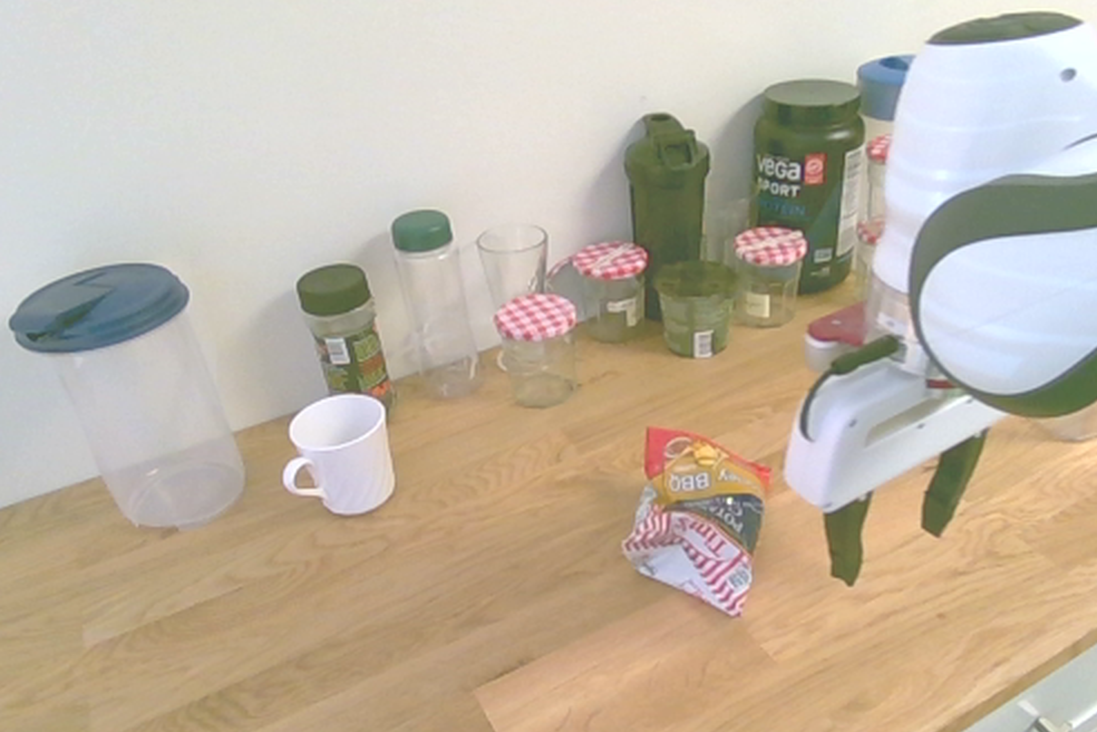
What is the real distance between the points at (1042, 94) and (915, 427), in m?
0.20
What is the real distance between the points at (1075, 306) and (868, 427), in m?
0.18
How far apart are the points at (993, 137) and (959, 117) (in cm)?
1.8
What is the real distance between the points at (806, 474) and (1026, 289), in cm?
20.5
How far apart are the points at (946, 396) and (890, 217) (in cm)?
12.3
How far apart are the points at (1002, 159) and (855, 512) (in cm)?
22.8
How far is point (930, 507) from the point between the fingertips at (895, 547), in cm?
4.2
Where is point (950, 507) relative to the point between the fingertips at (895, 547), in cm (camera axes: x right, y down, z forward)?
3.7, -2.9, -0.6
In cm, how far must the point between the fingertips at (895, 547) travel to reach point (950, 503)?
5.0
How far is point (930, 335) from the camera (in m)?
0.38
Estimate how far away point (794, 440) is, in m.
0.52
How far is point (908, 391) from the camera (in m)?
0.51
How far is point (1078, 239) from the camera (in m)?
0.32
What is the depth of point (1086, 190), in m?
0.32
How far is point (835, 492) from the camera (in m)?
0.52
